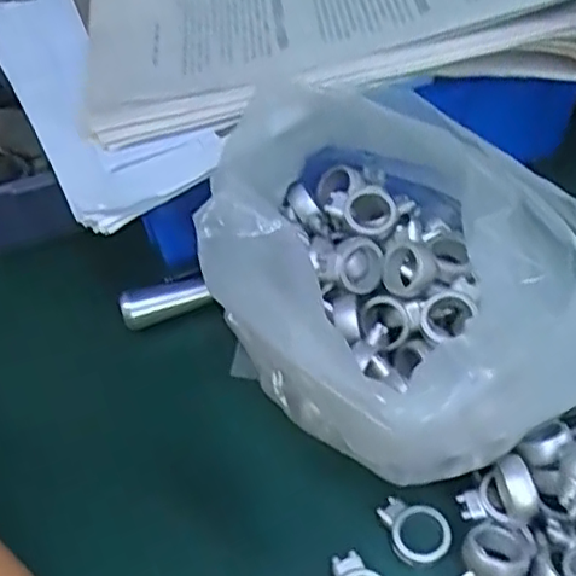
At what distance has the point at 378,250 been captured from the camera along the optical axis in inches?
13.37

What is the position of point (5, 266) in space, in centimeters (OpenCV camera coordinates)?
(-17.8, -1.4, 46.1)

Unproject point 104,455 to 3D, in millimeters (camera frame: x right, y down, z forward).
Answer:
(-100, 92, 394)

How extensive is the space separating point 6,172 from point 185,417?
18.2 cm

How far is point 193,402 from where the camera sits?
39.2 cm

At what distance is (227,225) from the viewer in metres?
0.296

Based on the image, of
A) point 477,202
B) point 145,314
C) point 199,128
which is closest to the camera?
point 477,202

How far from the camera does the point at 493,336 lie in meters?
0.271

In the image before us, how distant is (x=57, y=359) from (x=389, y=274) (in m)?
0.219

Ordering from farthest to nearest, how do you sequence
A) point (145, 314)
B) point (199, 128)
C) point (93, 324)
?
1. point (93, 324)
2. point (145, 314)
3. point (199, 128)

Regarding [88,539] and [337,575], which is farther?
[88,539]

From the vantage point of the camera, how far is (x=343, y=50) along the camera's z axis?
14.29 inches

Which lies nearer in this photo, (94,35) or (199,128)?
(199,128)

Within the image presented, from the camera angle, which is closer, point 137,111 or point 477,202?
point 477,202

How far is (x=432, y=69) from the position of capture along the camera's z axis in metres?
0.354

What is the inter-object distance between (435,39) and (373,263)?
11.3cm

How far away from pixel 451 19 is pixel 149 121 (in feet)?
0.518

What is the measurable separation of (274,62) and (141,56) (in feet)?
0.243

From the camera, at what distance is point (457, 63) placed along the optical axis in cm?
35.4

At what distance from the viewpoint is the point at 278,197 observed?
35.1cm

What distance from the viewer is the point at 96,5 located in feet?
1.387

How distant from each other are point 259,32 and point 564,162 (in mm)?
214

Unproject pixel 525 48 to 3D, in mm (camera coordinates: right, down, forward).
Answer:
(117, -117, 354)
